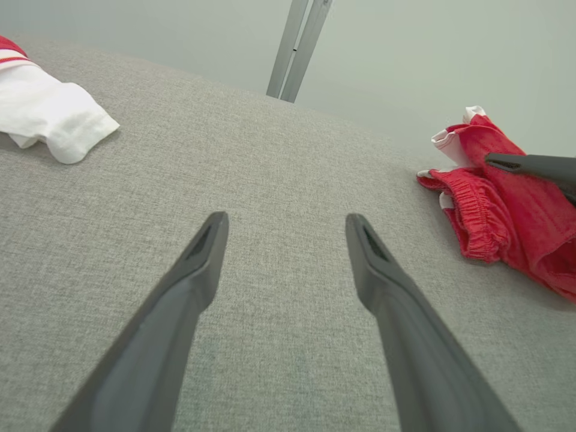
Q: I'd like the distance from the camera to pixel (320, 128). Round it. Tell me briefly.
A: About 0.36 m.
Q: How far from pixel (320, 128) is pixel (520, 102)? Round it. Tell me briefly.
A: I get 0.77 m.
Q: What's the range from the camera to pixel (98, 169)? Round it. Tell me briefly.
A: It's roughly 0.19 m from the lens.
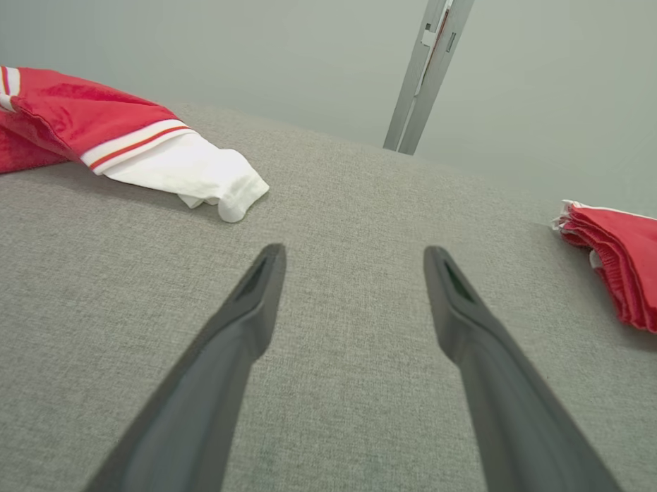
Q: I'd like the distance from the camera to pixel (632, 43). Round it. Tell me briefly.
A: About 0.61 m.
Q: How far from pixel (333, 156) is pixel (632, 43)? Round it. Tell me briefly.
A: I get 0.70 m.
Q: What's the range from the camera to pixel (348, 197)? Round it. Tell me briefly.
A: It's roughly 0.32 m from the lens.
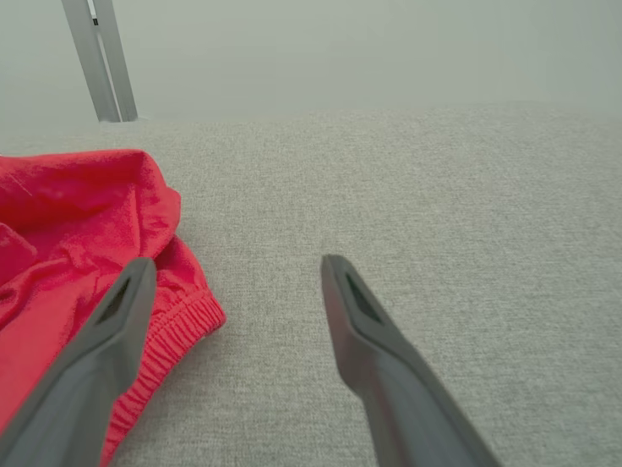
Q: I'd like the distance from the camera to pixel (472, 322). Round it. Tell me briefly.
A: About 0.21 m.
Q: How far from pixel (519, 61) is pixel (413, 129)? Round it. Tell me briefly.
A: I get 0.51 m.
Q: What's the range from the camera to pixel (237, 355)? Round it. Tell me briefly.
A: It's roughly 0.18 m from the lens.
